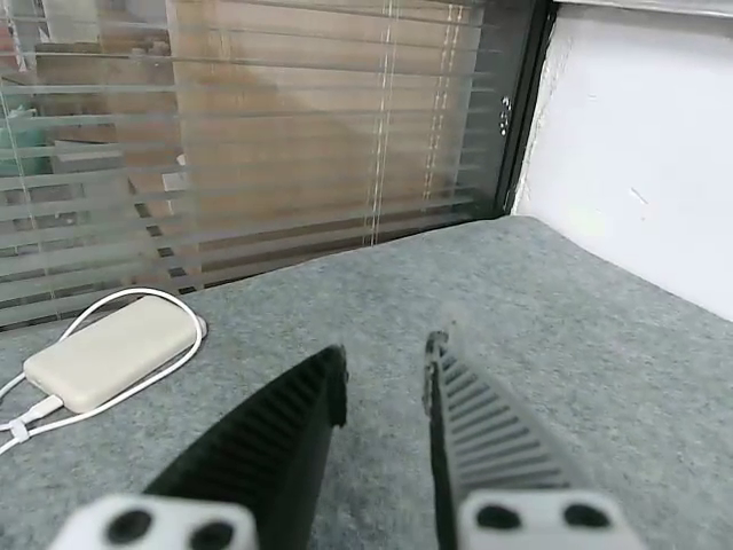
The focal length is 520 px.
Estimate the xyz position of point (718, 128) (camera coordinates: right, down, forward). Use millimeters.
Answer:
(292, -121, 429)

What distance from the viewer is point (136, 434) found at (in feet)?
1.01

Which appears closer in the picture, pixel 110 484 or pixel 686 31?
pixel 110 484

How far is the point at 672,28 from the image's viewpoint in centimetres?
43.8

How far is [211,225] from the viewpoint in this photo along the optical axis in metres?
0.48

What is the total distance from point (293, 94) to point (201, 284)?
0.20 m

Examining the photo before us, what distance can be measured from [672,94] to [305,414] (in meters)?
0.48

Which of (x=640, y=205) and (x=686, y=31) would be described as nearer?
(x=686, y=31)

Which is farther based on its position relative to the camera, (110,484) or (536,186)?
(536,186)

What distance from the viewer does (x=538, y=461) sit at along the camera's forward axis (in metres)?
0.09

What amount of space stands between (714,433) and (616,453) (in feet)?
0.26

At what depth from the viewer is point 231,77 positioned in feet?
1.42

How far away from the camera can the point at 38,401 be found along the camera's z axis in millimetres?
326

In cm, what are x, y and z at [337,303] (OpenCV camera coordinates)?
(-2.5, 2.5, 44.2)

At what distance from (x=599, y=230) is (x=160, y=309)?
434 mm

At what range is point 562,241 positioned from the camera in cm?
57.9

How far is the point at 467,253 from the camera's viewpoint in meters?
0.54
